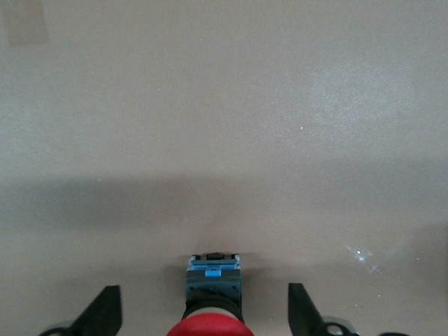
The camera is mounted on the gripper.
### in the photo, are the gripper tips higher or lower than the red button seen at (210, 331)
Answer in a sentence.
The gripper tips are higher in the photo.

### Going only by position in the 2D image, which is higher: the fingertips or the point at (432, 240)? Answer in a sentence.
The point at (432, 240) is higher in the 2D image.

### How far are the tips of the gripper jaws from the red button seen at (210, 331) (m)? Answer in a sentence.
The gap between the jaw tips and the red button seen at (210, 331) is about 0.057 metres.

